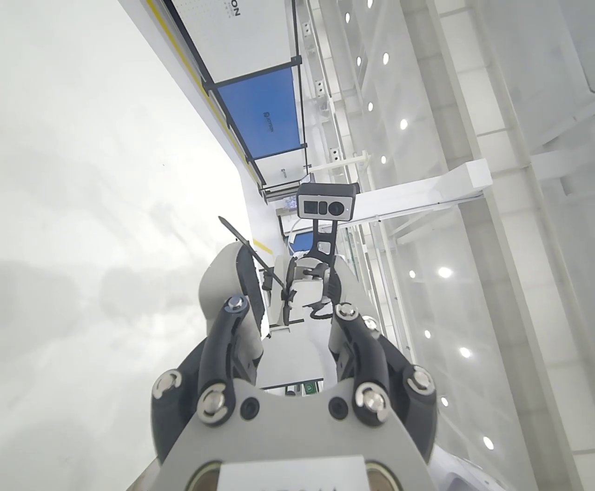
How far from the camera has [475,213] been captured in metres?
2.87

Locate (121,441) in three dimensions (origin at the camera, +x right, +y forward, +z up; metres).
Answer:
(-0.149, 0.180, -0.167)

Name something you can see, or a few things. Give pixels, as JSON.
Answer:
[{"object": "zip tie", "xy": [242, 240]}]

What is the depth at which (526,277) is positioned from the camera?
2.37 metres

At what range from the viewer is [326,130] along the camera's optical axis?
4225 millimetres

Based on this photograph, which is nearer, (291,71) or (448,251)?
(291,71)

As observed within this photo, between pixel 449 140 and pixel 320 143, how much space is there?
216.0 cm

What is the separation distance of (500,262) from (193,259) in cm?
365.6

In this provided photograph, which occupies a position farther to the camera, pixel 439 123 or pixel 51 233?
pixel 439 123

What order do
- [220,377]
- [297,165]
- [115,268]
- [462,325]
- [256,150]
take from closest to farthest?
[220,377] → [115,268] → [256,150] → [297,165] → [462,325]

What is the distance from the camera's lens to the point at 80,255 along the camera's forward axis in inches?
7.03

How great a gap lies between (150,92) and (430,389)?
45.1cm

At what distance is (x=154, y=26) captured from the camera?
117.1 centimetres

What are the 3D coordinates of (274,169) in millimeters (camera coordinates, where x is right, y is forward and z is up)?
(-223, 2701, 1052)

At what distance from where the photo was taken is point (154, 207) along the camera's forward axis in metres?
0.28

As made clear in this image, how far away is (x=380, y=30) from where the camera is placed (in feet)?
11.33

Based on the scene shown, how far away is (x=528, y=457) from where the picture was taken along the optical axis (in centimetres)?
258.5

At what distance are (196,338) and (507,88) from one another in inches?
170.73
